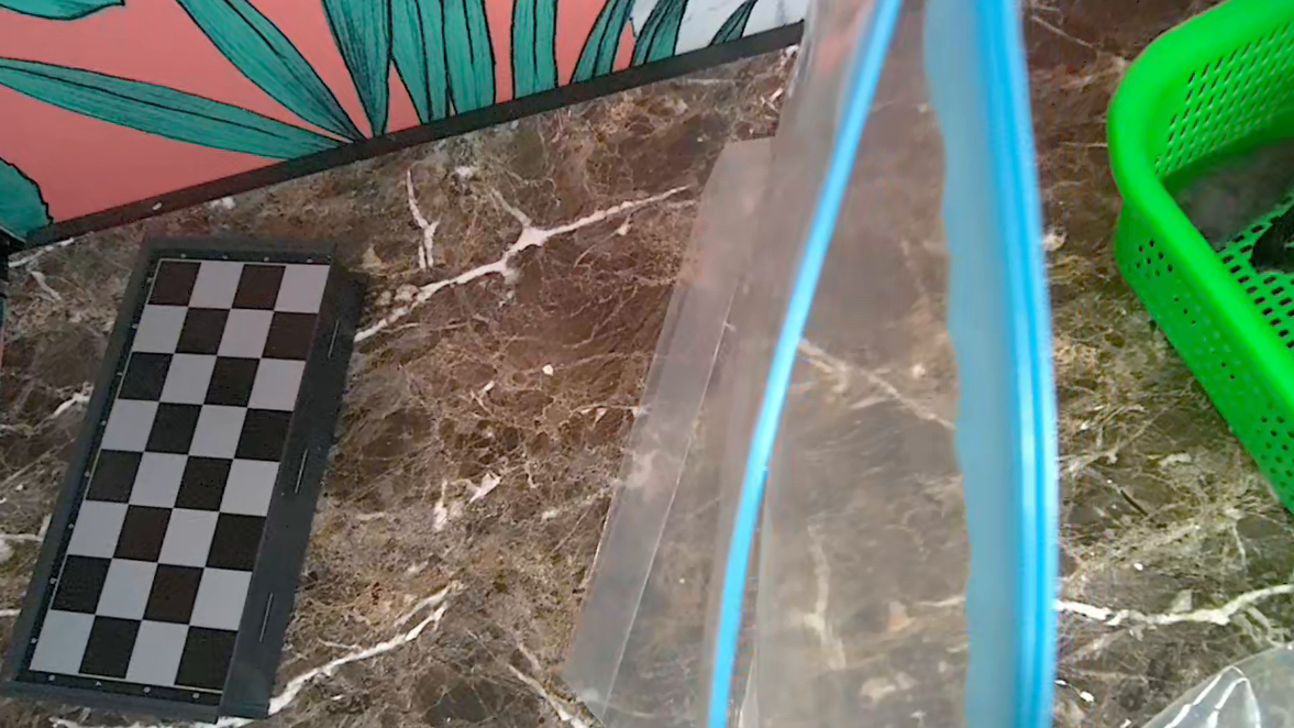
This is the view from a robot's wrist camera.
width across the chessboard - 132 millimeters
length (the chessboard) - 244 millimeters
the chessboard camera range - 379 millimeters
